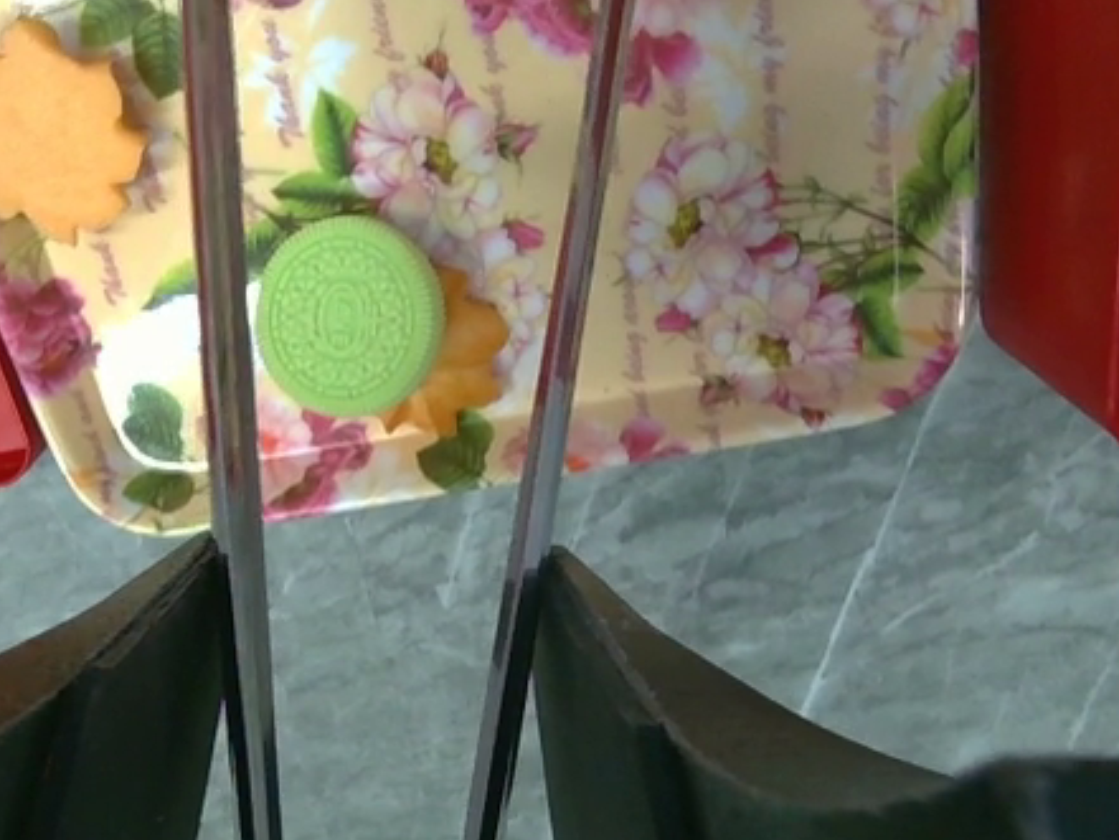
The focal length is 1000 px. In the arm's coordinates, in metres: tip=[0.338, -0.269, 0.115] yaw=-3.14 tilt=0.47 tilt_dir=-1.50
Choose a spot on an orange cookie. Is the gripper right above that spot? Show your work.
Orange cookie: pixel (460, 359)
Where the gripper would land: (409, 391)
Error right in the image ≈ 0.011 m
Error up in the image ≈ 0.003 m
Image right, in the arm's axes = (cos(yaw), sin(yaw)) = (cos(-3.14), sin(-3.14)) = (-1.000, -0.002)
Image up, in the arm's axes = (-sin(yaw), cos(yaw)) = (0.002, -1.000)
Move = error right · image right + error up · image up = 0.011 · (-1.000, -0.002) + 0.003 · (0.002, -1.000) = (-0.011, -0.003) m
Goal = tip + move = (0.338, -0.269) + (-0.011, -0.003) = (0.327, -0.272) m
Distance to move = √((-0.011)² + (-0.003)²) = 0.011 m
Lined up (within 0.02 m)? 0.011 < 0.02, so yes
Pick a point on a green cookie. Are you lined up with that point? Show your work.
Green cookie: pixel (348, 315)
Where the gripper would land: (409, 391)
Error right in the image ≈ -0.014 m
Error up in the image ≈ 0.014 m
Image right, in the arm's axes = (cos(yaw), sin(yaw)) = (cos(-3.14), sin(-3.14)) = (-1.000, -0.002)
Image up, in the arm's axes = (-sin(yaw), cos(yaw)) = (0.002, -1.000)
Move = error right · image right + error up · image up = -0.014 · (-1.000, -0.002) + 0.014 · (0.002, -1.000) = (0.014, -0.014) m
Goal = tip + move = (0.338, -0.269) + (0.014, -0.014) = (0.352, -0.283) m
Distance to move = √(0.014² + (-0.014)²) = 0.01980 m
Lined up (within 0.02 m)? 0.01980 < 0.02, so yes
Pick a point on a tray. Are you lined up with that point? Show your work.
Tray: pixel (757, 336)
Where the gripper would land: (409, 391)
Error right in the image ≈ 0.080 m
Error up in the image ≈ 0.007 m
Image right, in the arm's axes = (cos(yaw), sin(yaw)) = (cos(-3.14), sin(-3.14)) = (-1.000, -0.002)
Image up, in the arm's axes = (-sin(yaw), cos(yaw)) = (0.002, -1.000)
Move = error right · image right + error up · image up = 0.080 · (-1.000, -0.002) + 0.007 · (0.002, -1.000) = (-0.080, -0.007) m
Goal = tip + move = (0.338, -0.269) + (-0.080, -0.007) = (0.258, -0.276) m
Distance to move = √((-0.080)² + (-0.007)²) = 0.080 m
Lined up (within 0.02 m)? 0.080 ≥ 0.02, so no
